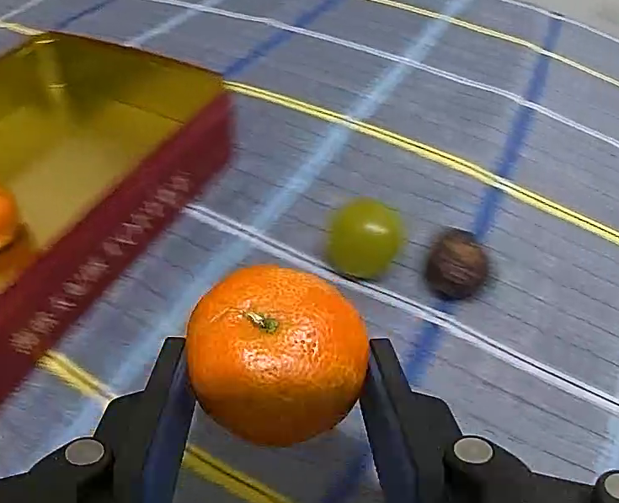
Need the farther of the tin at <77, 271> and the cloth at <573, 238> from the camera. -> I'd go with the cloth.
So how far away from us is the orange at <276, 354> in this picture? Answer in cm. -> The depth is 9.9 cm.
Tell me how far into the scene the spot at <584, 469> sits, measured from the camera. Answer in cm. -> Estimated at 18.4 cm.
Please tell me the depth of the spot at <539, 186> as seen from the camera. Answer in cm. -> Somewhere near 29.6 cm.
Guess how far the spot at <601, 120> is from the lens. Answer in cm. -> About 35.0 cm.
Work out how far the spot at <8, 323> is from the camera's viewpoint. Answer in cm. -> Maybe 17.9 cm.
Which lies at the greater depth: the spot at <278, 308> or the spot at <375, 301>? -> The spot at <375, 301> is further.
